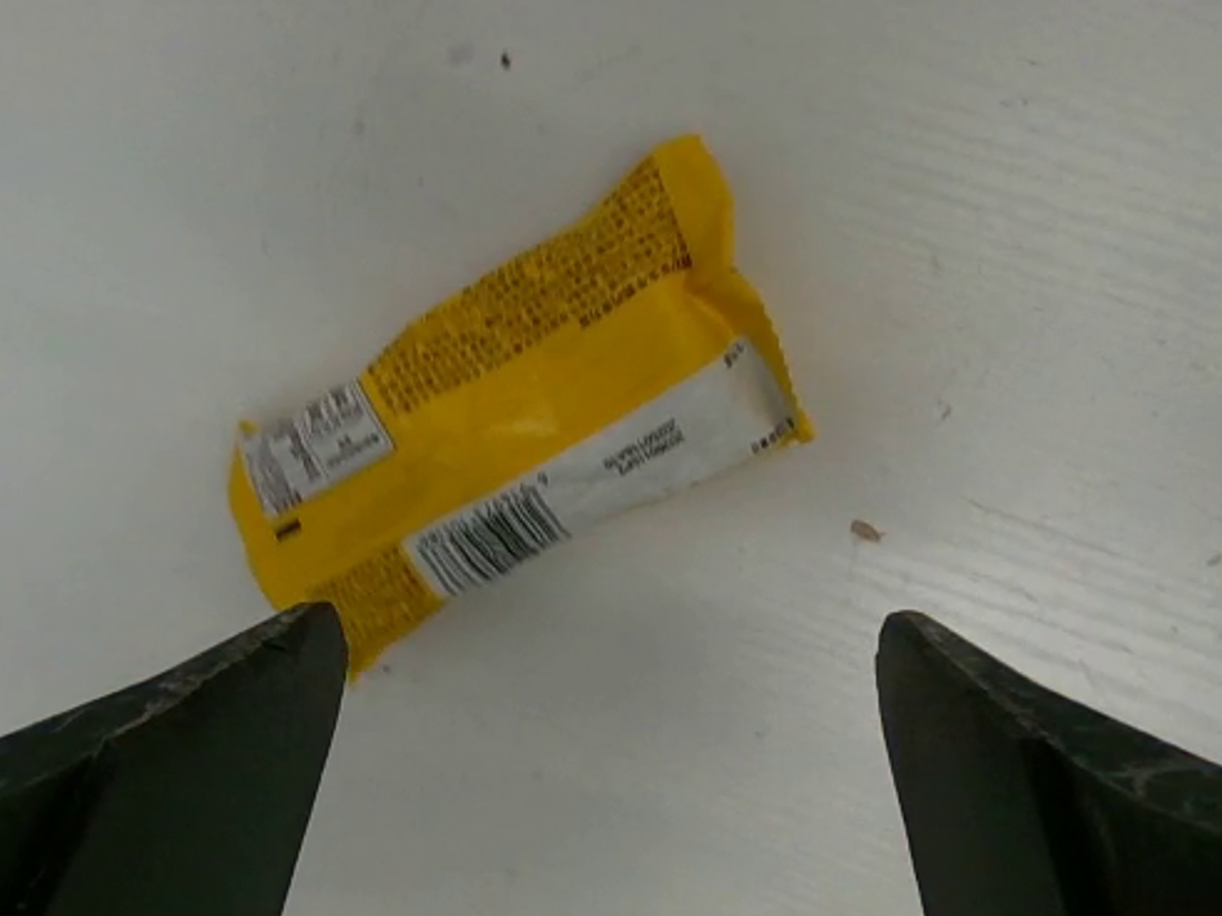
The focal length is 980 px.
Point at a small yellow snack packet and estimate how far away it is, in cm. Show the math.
Pixel: (606, 369)
Edges: (248, 544), (748, 286)
Apparent size = √((748 − 248)² + (544 − 286)²) = 563 px
Real size ≈ 11.8 cm
Distance = focal length × real size / apparent size = 980 × 11.8 / 563 = 20.5 cm
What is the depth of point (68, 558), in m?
0.24
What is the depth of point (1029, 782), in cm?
9.1
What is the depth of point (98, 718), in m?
0.10
